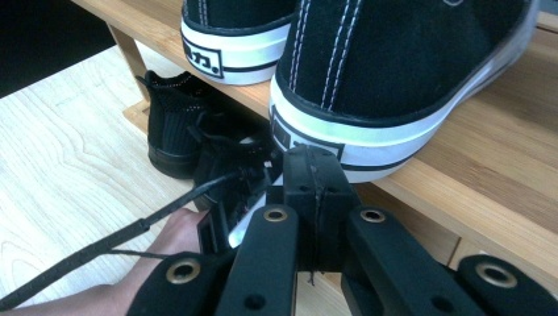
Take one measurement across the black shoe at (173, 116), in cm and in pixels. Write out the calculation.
Physical span ≈ 11.0 cm
Edge pixels: (172, 175), (175, 76)
Span in the image = √((175 - 172)² + (175 - 76)²) = 99 px
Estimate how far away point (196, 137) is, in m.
0.218
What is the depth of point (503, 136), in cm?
15.5
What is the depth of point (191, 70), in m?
0.189
